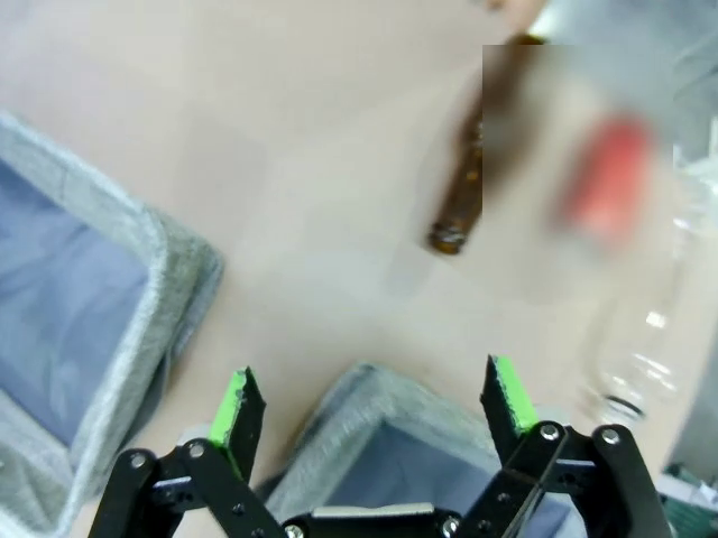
### how far away is the point at <524, 356> from the point at <491, 520>
I need it in centimeters. Leave out the unit.
21.3

### Looking at this photo, what's the depth of the point at <524, 356> (centimeters)? Leave out the unit.
26.1

### How far does the camera sit from the point at <533, 463> (centimeters)? Leave out the unit.
8.3

### distance from camera to the point at <491, 520> (centimeters)? Leave out the unit.
6.8

### Tell me the distance between the camera and the point at <573, 489>. I need it in centimeters. Leave out the unit.
8.8

### How far is the point at <221, 504> from where the picture was taken (centimeters)? Leave out the unit.
7.6

### The point at <361, 518> is how far from the camera (centimeters)? Leave out the unit.
7.8

### Tell me the distance from the viewpoint to the point at <600, 436>. I need it in centimeters. Leave out the unit.
8.7

